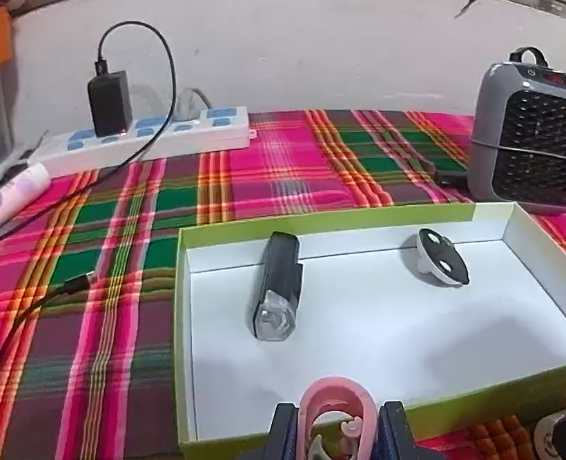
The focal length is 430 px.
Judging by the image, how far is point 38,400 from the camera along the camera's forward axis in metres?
0.19

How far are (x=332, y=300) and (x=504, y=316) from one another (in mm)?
109

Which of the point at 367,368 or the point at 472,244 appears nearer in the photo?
the point at 367,368

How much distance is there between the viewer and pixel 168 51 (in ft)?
1.74

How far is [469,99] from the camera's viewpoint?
0.63 meters

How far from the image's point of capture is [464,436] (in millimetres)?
170

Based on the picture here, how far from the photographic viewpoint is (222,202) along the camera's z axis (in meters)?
0.35

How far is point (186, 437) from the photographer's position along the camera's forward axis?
0.467 ft

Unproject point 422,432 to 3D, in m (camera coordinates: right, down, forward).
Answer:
(0.060, 0.087, 0.164)

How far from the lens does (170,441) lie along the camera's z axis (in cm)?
17.5

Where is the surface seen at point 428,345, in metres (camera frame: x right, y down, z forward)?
(0.081, 0.063, 0.219)

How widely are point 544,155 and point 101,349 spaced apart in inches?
14.03

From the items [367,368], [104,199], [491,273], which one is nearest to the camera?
[367,368]

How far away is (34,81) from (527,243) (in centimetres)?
64.7

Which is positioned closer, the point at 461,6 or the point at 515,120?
the point at 515,120

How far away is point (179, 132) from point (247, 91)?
0.635 feet

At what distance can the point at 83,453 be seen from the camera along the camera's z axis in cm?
16.9

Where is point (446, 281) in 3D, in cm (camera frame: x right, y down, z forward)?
(10.1, 3.0, 25.0)

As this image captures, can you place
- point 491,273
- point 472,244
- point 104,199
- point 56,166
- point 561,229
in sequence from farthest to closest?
1. point 56,166
2. point 104,199
3. point 561,229
4. point 472,244
5. point 491,273

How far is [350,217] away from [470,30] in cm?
49.3

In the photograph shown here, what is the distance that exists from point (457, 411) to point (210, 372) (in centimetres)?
12.3

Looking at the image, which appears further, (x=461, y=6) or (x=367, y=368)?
(x=461, y=6)

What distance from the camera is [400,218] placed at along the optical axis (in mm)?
278
